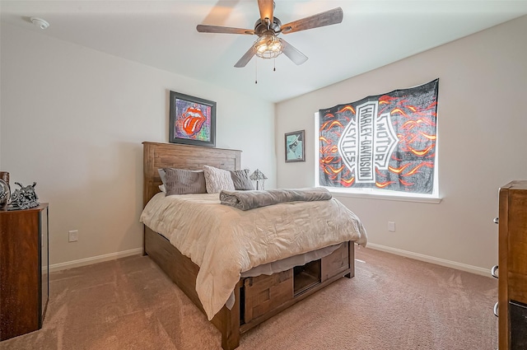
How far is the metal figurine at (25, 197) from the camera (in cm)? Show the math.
Endpoints: (7, 204), (39, 204)
Actual span ≈ 22.4 cm
Span in the image = 39 - 7 = 32 px
Focal length ≈ 210 px
Distance from the camera = focal length × actual span / span in the image = 210 × 22.4 / 32 = 147.0 cm
